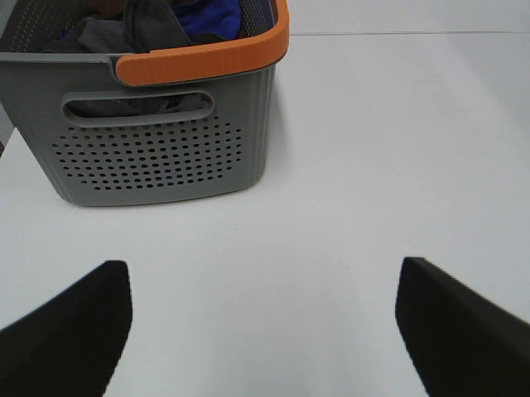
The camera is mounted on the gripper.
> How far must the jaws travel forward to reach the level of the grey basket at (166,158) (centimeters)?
27.4
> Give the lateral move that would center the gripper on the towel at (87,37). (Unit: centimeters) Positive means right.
-19.4
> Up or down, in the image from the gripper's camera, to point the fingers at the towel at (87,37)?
up
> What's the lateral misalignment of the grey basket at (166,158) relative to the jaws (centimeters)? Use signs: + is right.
-8.9
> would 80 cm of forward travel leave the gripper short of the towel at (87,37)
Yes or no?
no
